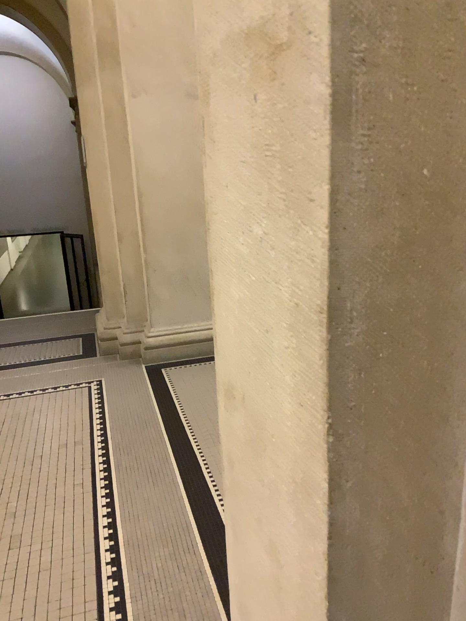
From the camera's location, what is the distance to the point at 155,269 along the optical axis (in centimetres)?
419

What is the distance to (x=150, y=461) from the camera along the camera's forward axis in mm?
2826

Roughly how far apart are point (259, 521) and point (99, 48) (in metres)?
3.92

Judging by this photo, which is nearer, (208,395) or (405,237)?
(405,237)

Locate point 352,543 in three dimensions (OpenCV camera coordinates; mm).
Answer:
(143, 286, 615)

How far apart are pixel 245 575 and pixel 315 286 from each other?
77 cm

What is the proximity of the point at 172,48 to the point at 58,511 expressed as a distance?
10.3 ft

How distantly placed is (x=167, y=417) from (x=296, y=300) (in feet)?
9.34

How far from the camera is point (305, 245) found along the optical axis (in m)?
0.55

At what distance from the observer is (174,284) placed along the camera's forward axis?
13.8 ft

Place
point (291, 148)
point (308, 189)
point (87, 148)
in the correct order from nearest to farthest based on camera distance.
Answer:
point (308, 189) → point (291, 148) → point (87, 148)

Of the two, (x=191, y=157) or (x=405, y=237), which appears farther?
(x=191, y=157)

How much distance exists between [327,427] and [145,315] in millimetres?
3837

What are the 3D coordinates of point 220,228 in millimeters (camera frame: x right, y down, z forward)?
(-19, -129, 883)

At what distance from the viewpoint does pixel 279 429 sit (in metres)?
0.72

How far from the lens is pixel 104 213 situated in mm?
4238

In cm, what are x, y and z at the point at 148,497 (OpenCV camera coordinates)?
(-41, 94, 251)

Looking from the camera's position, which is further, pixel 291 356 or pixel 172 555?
pixel 172 555

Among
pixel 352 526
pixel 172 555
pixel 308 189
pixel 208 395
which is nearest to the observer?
pixel 308 189

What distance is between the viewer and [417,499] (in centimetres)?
63

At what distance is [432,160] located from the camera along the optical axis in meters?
0.52

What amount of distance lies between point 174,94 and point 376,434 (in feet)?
12.3

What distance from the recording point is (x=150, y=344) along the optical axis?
14.3 feet
